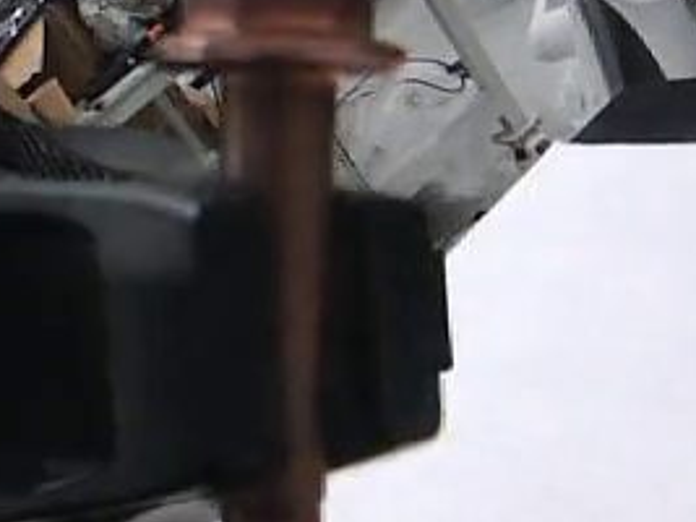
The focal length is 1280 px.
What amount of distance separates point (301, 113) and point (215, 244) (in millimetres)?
12

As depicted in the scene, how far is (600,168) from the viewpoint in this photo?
0.78 meters

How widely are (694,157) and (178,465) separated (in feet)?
2.15

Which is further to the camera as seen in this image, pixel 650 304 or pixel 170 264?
pixel 650 304

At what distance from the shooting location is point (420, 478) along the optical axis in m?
0.61

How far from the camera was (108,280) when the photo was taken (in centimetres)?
11.1

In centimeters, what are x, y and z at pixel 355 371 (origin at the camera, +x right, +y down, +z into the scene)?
(0.1, 1.0, 11.4)

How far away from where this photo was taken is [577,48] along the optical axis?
1551mm

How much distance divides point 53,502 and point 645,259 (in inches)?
22.50

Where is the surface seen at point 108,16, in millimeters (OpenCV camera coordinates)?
(-452, -458, 2413)

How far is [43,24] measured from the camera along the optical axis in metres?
2.40

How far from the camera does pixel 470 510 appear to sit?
565 millimetres

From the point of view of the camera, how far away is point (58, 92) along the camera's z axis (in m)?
2.39

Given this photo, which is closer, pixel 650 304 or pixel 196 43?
pixel 196 43

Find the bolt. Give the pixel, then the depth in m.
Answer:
[303,238], 0.103 m

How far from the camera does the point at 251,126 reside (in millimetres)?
102

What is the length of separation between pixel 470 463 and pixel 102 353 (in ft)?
1.62

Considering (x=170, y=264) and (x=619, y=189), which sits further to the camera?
(x=619, y=189)
